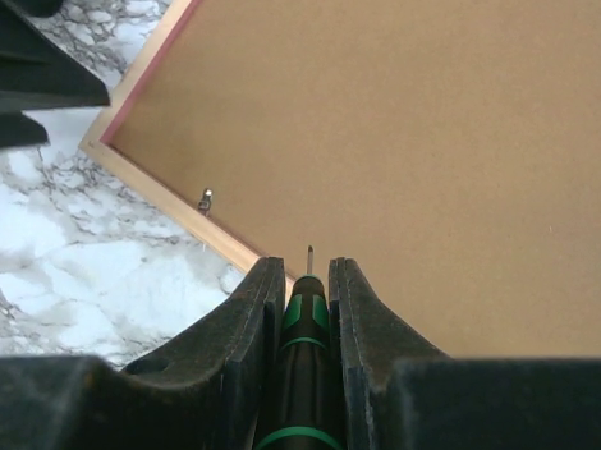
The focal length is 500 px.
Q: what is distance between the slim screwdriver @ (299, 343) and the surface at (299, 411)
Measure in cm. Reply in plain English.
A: The distance of the slim screwdriver @ (299, 343) from the surface at (299, 411) is about 2.1 centimeters.
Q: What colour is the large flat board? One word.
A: Brown
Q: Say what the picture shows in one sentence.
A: A black gripper holds a slim tool with a thin tip near a brown board edged with a light wooden frame.
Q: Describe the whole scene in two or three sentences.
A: A brown board with a light wooden frame lies on a white and grey marbled surface, with a small metal piece at the frame's inner edge. At the bottom, black gripper fingers hold a dark, green-banded tool with a thin tip. More black pointed parts show at the upper left.
